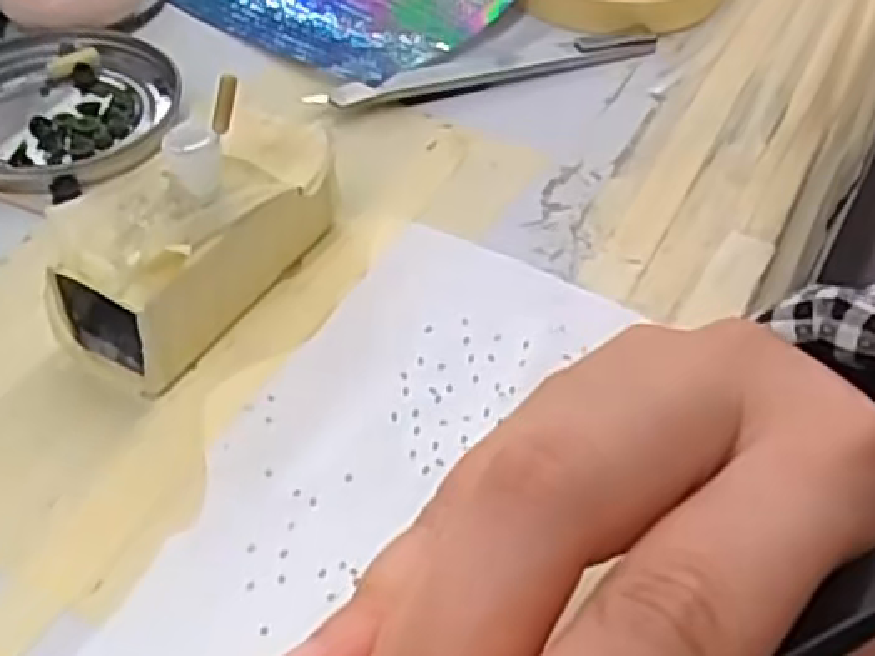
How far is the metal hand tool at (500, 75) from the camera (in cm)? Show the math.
Opposite edges: (310, 104), (654, 37)
Real size parallel to the image plane ≈ 12.6 cm
Size in pixels = √((654 - 310)² + (104 - 37)²) = 350 px
Focal length ≈ 1050 px
Distance from the camera = focal length · real size / size in pixels = 1050 · 12.6 / 350 = 37.8 cm
